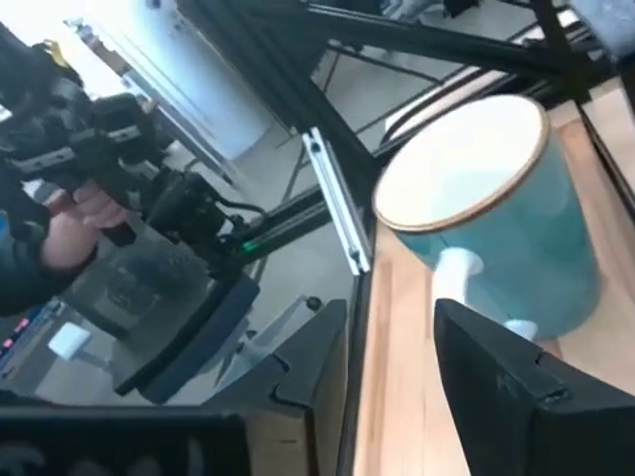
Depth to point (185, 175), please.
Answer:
57.2 centimeters
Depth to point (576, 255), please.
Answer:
21.1 centimeters
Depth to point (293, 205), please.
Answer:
57.5 centimeters
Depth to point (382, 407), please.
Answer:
28.9 centimeters
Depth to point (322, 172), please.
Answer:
42.8 centimeters
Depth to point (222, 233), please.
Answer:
59.8 centimeters
